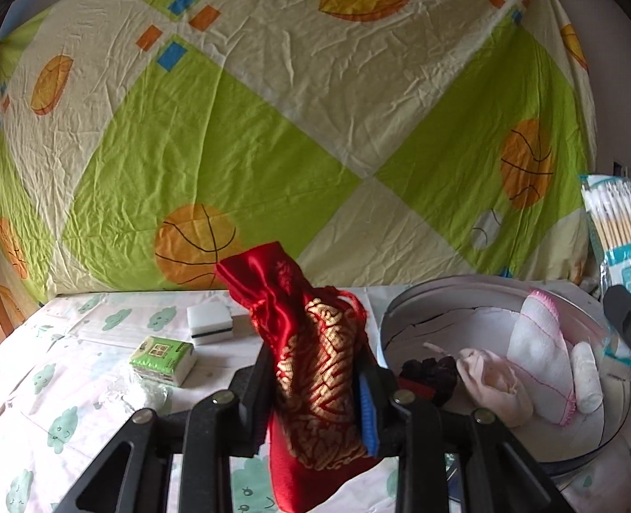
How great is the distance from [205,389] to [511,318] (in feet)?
1.238

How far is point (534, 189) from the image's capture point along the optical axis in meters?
0.355

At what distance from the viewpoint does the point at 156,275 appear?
1.305 feet

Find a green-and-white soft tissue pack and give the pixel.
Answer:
[162,357]

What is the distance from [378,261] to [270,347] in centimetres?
34.0

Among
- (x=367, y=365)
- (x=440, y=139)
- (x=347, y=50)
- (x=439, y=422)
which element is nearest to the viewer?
(x=439, y=422)

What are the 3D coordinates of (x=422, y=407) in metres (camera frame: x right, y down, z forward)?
(0.033, 0.045, 0.070)

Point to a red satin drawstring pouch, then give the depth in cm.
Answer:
(316, 374), 9.1 cm

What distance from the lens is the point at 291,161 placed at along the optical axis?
0.335 meters

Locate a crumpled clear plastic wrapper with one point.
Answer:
(135, 389)

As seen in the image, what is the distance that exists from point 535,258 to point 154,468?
1.940 ft

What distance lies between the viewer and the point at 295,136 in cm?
32.2

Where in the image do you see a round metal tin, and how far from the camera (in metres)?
(490,286), 0.302 metres

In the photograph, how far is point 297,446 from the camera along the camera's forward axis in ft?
0.247

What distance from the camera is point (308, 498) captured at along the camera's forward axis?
2.77 inches

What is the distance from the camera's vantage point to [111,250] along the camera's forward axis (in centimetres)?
36.8

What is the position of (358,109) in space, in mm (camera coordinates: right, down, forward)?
(56, -190, 313)

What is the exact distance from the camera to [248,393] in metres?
0.078

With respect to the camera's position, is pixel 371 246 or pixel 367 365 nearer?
pixel 367 365

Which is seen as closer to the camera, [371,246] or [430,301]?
[430,301]

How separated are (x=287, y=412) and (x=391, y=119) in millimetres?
351

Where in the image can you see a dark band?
(209,333)
